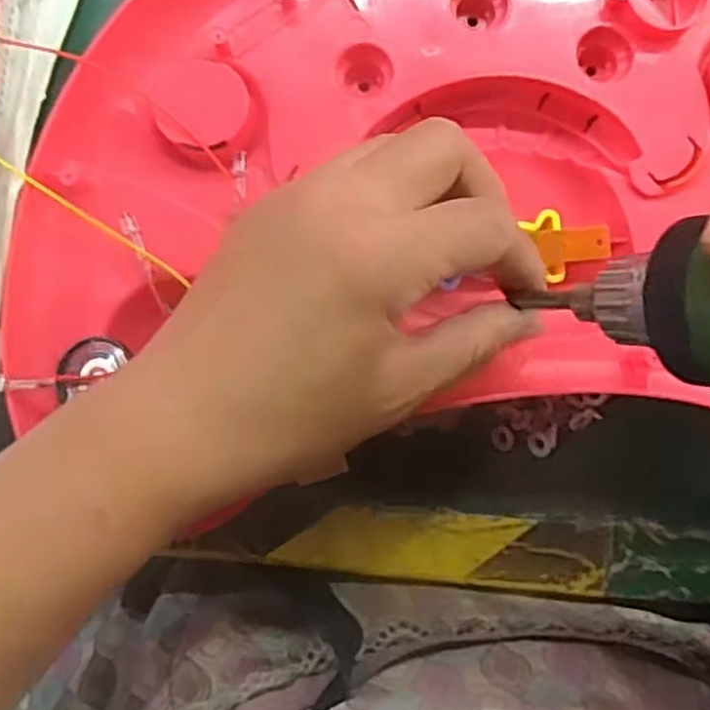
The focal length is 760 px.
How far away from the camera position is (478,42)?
0.270 m

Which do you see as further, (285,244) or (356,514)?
(356,514)

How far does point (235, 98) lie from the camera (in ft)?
0.842

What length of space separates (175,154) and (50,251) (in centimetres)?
5.5

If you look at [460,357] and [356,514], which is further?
[356,514]

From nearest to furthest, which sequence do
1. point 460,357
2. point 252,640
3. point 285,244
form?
1. point 285,244
2. point 460,357
3. point 252,640

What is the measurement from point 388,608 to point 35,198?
197 mm

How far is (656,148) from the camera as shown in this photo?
0.270m

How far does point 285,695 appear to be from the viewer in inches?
11.06

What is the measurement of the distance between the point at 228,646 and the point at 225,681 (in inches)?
0.45

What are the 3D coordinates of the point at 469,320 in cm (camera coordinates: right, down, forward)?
(3.6, -1.1, 23.4)

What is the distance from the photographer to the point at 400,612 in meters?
0.299

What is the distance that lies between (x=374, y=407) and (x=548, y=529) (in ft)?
0.436

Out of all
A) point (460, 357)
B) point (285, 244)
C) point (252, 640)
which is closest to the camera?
point (285, 244)

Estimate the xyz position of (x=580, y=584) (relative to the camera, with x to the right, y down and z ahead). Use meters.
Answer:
(0.090, 0.089, 0.314)

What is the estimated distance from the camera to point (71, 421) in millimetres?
215

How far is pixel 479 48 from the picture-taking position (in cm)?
27.1

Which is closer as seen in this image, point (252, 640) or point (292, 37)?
point (292, 37)

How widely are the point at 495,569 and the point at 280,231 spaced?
178 mm

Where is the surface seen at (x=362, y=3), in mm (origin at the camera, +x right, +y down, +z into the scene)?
(3, -130, 267)

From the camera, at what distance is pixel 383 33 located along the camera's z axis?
268 millimetres

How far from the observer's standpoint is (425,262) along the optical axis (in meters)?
0.203

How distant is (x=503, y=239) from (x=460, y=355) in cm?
3.7
